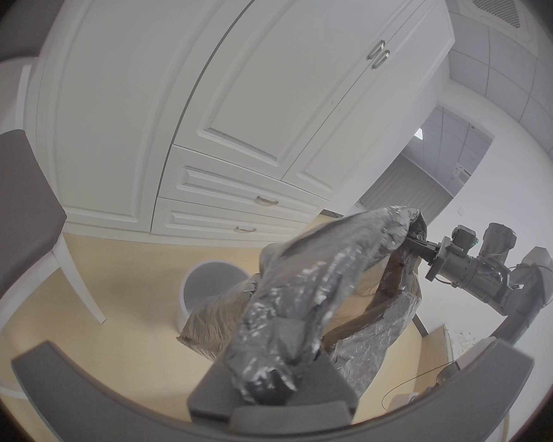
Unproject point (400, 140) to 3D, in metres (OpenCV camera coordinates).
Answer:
(1.729, -1.098, 1.786)

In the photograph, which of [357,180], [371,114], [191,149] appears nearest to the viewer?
[191,149]

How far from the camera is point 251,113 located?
1.264 feet

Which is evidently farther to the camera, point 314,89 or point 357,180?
point 357,180

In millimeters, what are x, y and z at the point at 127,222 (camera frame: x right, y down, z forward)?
(-513, 9, 439)

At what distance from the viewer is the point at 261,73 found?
1.027ft

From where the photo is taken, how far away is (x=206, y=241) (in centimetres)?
70.6

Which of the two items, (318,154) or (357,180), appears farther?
(357,180)

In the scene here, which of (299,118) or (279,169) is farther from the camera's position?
(279,169)

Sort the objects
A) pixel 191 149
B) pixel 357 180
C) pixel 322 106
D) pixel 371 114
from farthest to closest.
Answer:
pixel 357 180 > pixel 371 114 > pixel 322 106 > pixel 191 149

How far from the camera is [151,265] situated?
1.689 ft

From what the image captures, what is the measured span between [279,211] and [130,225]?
615 millimetres

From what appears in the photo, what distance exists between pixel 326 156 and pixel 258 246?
1.983 feet

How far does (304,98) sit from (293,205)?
1.537 ft

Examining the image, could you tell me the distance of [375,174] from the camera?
2.06 metres

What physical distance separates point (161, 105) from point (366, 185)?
2.45 m

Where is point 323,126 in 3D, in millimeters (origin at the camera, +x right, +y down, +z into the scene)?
(168, -330, 513)

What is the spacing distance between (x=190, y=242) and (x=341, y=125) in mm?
783

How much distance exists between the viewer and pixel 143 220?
47.1cm

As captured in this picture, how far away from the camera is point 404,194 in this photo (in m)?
4.89

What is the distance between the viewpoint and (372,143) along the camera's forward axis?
683mm

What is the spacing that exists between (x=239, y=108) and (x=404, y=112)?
0.82 meters

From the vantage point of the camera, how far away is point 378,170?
6.699 ft
